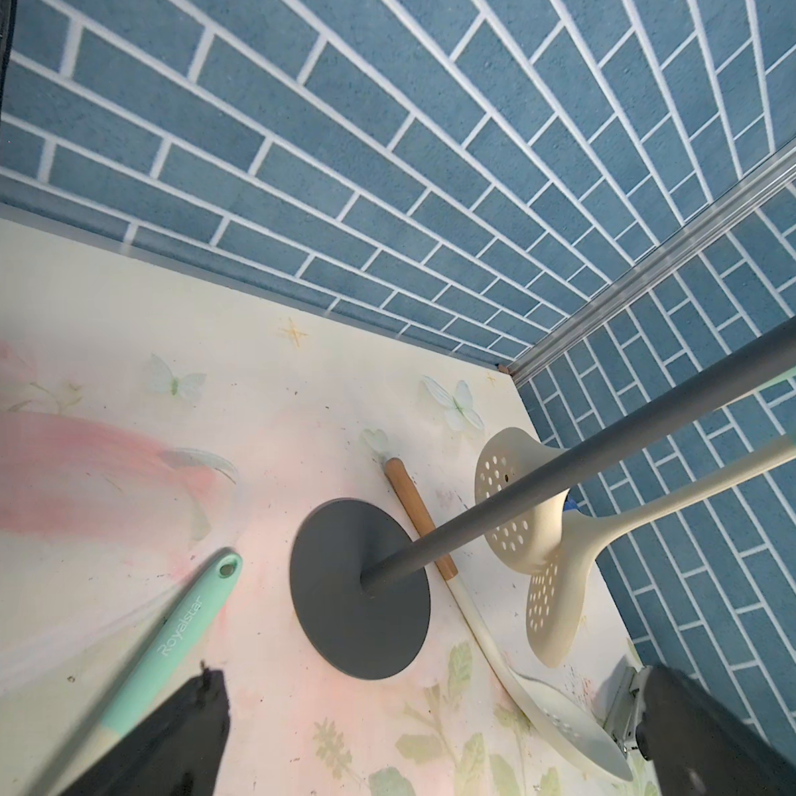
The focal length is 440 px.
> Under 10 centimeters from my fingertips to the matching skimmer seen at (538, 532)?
No.
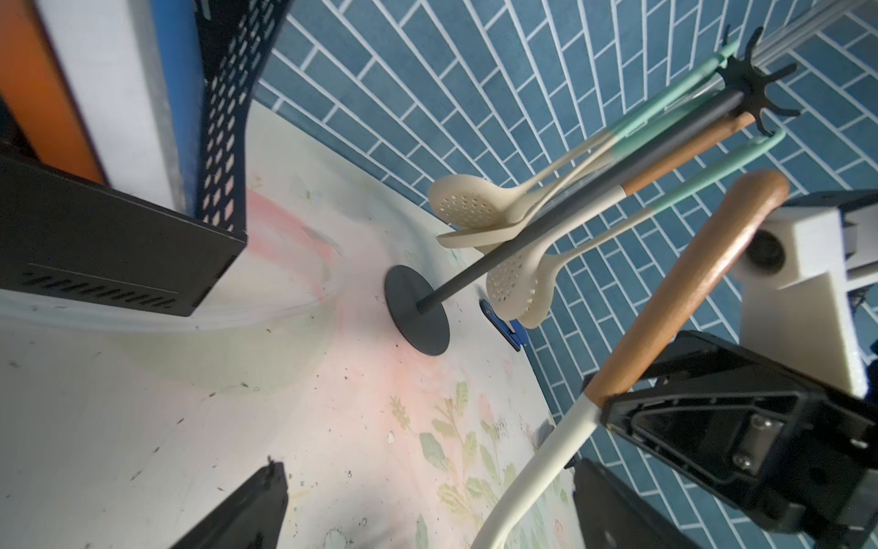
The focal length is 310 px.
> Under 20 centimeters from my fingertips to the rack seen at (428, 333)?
No.
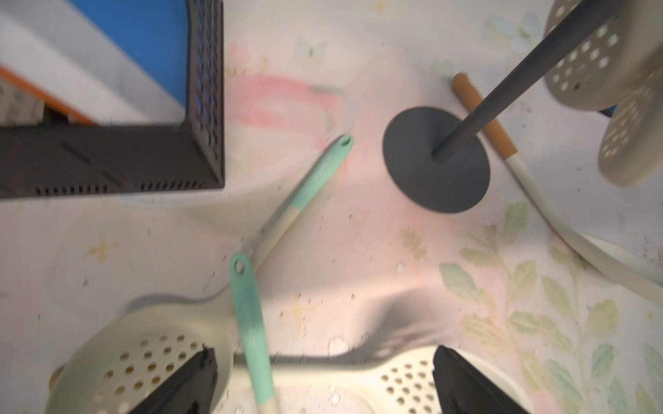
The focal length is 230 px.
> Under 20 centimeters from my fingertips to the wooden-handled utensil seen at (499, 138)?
No.
